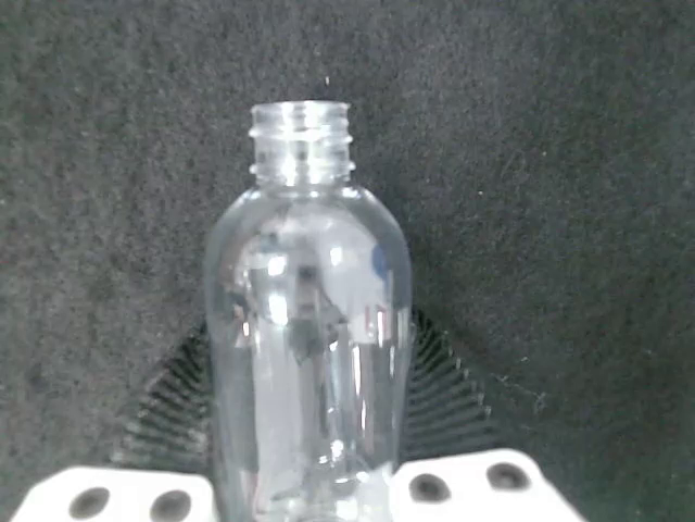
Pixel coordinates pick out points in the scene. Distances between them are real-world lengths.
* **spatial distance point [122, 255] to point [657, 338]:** 0.14 m
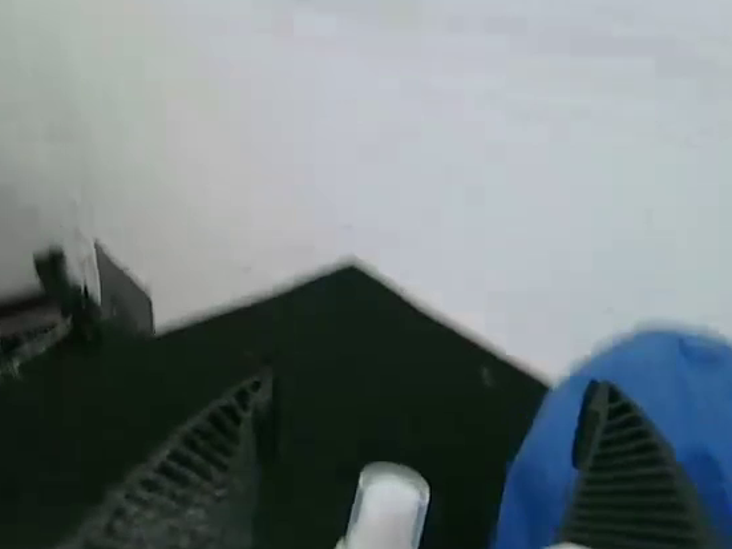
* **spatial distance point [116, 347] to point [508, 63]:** 0.31 m
